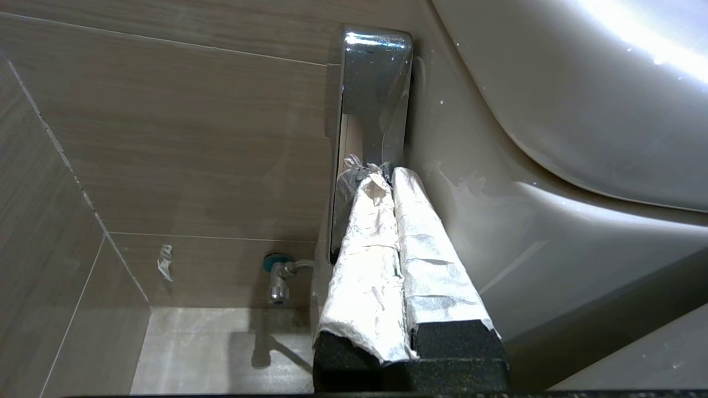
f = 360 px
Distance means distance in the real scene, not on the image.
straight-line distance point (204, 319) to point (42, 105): 518 mm.
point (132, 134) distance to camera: 371 mm.
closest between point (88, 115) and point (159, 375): Point (88, 115).
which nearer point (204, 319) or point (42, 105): Point (42, 105).
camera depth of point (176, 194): 455 mm.
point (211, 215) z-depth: 495 mm.
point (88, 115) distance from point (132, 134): 40 mm.
